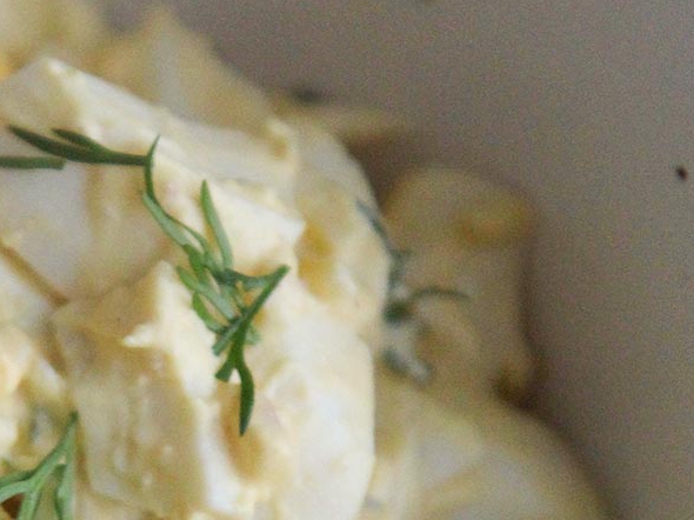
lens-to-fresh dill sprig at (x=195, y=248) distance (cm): 21.7
